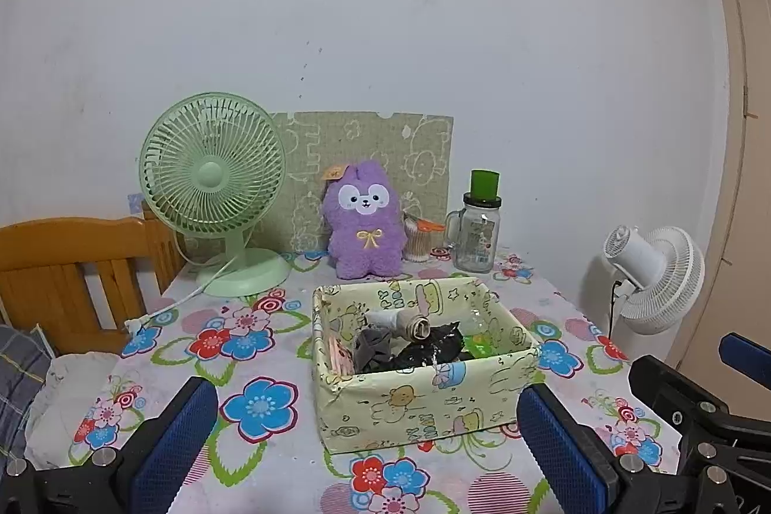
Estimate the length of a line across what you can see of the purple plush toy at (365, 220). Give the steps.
Physical size ≈ 13.1 cm
Opposite edges: (330, 226), (401, 215)
Size in pixels = √((401 − 330)² + (226 − 215)²) = 72 px
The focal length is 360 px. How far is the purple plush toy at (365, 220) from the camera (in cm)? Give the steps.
Distance from the camera = focal length × physical size / size in pixels = 360 × 13.1 / 72 = 65.5 cm
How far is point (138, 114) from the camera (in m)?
0.572
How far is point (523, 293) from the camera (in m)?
0.589
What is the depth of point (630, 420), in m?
0.310
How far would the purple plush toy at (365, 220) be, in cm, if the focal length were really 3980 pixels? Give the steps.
Distance from the camera = focal length × physical size / size in pixels = 3980 × 13.1 / 72 = 724.1 cm
